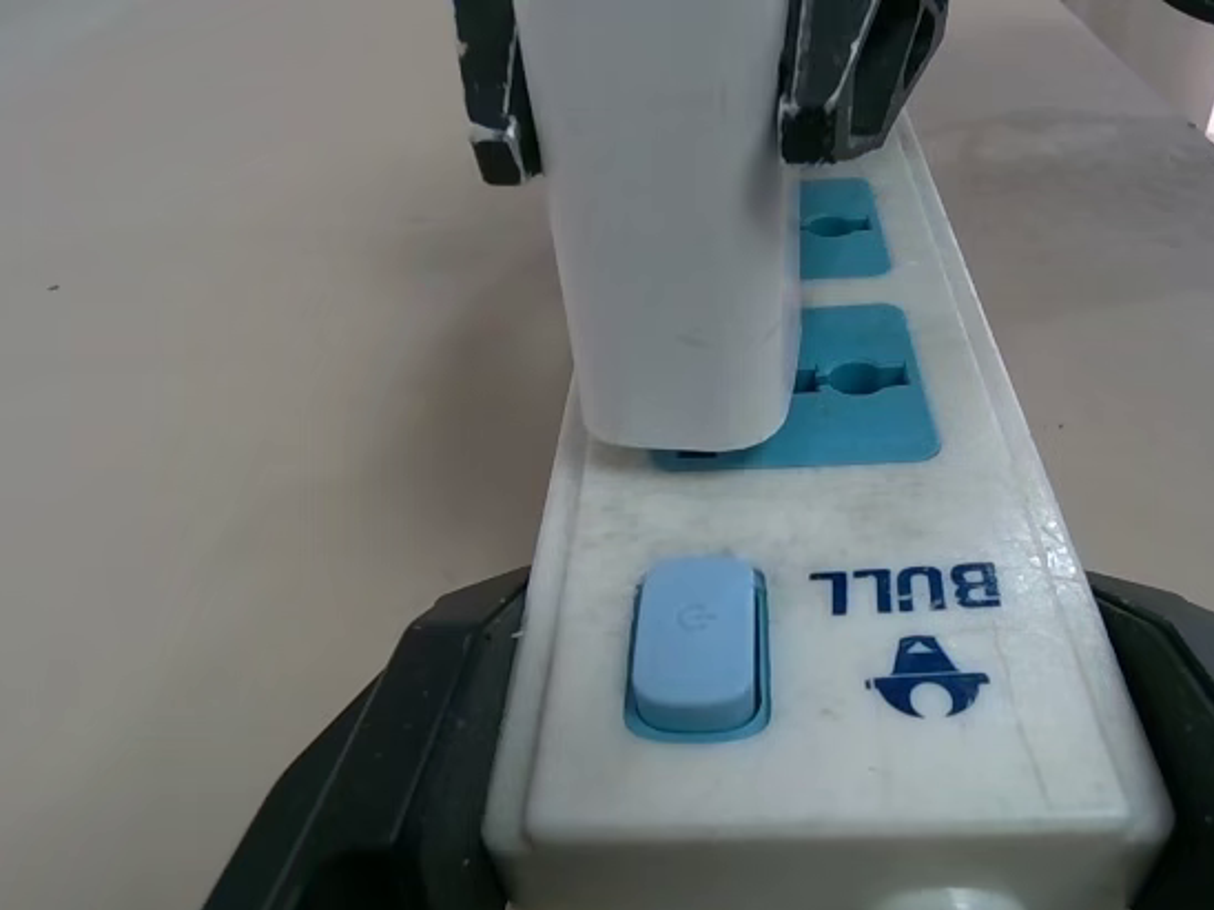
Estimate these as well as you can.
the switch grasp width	1.1 cm
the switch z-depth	7.8 cm
